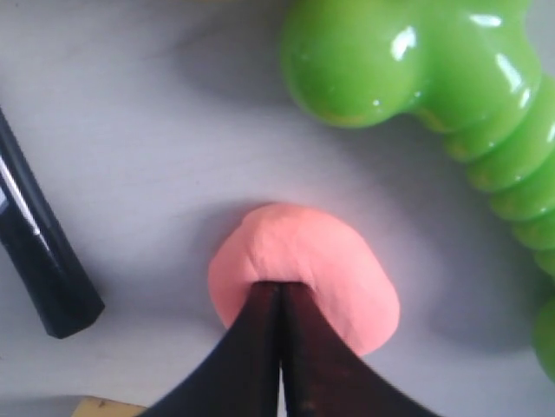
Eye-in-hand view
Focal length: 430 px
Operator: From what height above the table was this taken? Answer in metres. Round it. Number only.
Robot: 0.11
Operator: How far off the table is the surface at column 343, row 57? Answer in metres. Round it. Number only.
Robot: 0.03
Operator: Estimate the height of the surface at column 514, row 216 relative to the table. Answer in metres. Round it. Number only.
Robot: 0.02
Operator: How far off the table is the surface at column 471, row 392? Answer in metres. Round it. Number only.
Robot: 0.00
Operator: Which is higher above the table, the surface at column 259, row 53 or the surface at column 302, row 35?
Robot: surface at column 302, row 35
